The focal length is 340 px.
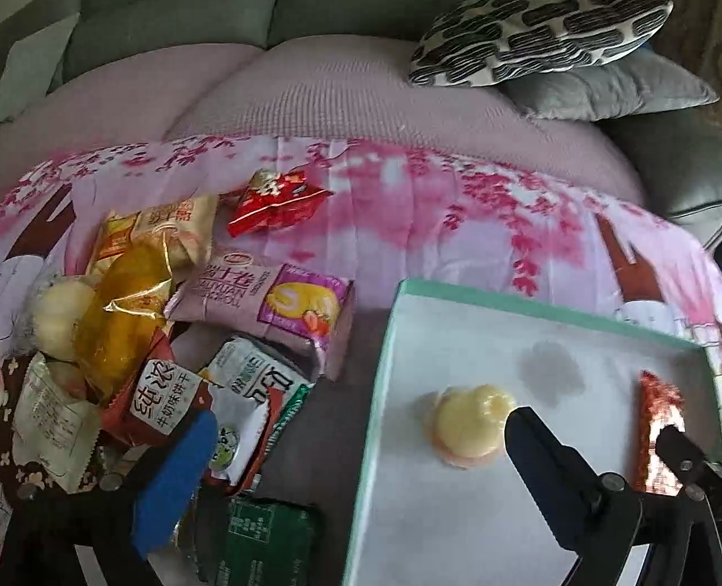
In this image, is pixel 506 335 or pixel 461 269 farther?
pixel 461 269

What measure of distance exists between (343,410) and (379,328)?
2.22 inches

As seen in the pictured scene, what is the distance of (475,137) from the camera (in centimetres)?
36.9

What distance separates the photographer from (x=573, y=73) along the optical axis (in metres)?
0.359

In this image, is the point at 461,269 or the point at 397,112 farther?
the point at 397,112

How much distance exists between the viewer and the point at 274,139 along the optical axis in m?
0.332

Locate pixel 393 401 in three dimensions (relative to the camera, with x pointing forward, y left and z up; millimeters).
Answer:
(183, -18, -60)

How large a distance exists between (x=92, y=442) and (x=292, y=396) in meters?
0.135

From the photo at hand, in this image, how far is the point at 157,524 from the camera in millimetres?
57

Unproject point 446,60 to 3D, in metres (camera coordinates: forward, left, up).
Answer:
(0.400, -0.122, 0.336)

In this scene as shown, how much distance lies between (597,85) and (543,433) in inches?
21.60

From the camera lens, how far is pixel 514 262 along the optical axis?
0.252m

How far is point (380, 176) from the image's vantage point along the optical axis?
0.972 feet

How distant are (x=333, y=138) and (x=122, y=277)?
0.879ft

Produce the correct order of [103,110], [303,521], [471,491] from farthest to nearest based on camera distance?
[103,110] → [471,491] → [303,521]

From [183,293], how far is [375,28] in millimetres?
822

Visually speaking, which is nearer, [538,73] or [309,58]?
[538,73]

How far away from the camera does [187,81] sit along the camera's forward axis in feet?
1.658

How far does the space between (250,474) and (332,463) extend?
0.171 feet

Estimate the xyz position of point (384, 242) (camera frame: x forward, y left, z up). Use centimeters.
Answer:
(25.1, -1.7, 3.7)

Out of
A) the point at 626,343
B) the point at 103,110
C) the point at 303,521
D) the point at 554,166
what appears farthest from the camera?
the point at 103,110

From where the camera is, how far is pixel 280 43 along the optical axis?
66.7 centimetres

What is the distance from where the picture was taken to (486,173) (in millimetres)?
318
